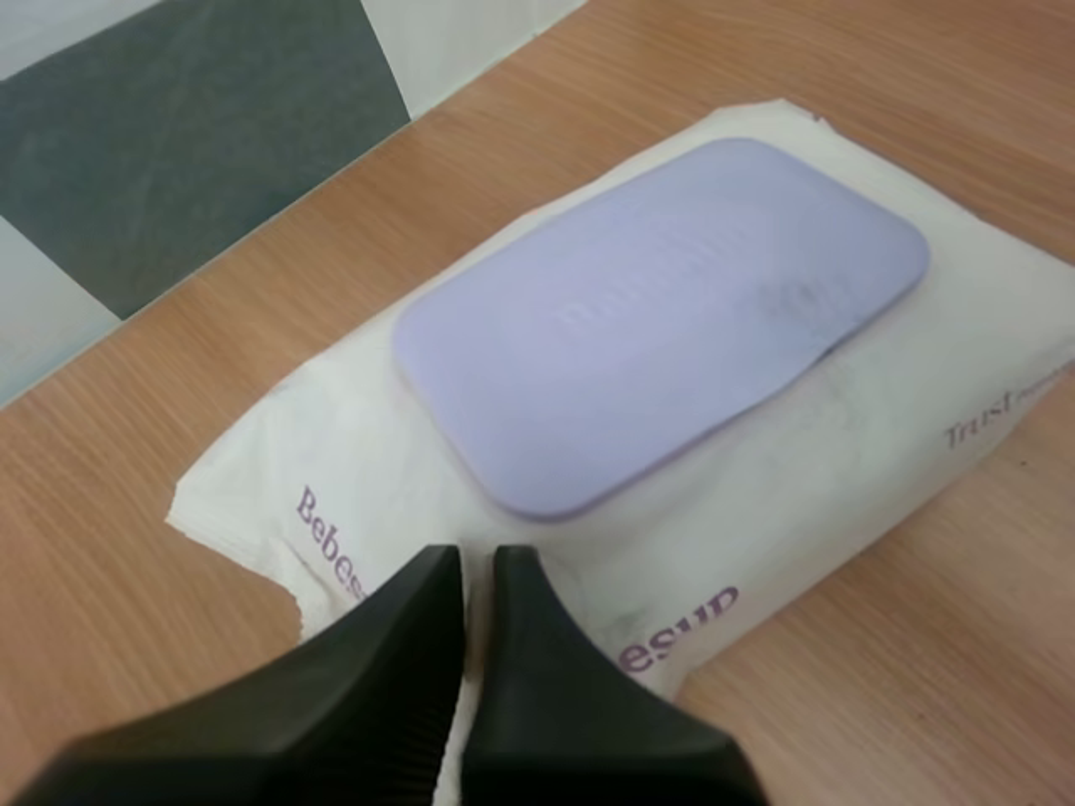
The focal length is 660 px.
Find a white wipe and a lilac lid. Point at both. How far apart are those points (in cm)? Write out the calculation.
White wipe: at (323, 491), depth ~ 14.7 cm
Lilac lid: at (659, 309), depth ~ 14.1 cm
Gap across the image ~ 8.5 cm
Depth gap = 14.7 - 14.1 = 0.6 cm
Distance = sqrt(gap across the image**2 + depth gap**2) = sqrt(8.5**2 + 0.6**2) = 8.5 cm
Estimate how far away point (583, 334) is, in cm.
14.0
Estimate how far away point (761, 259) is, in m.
0.144
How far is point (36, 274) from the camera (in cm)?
23.7
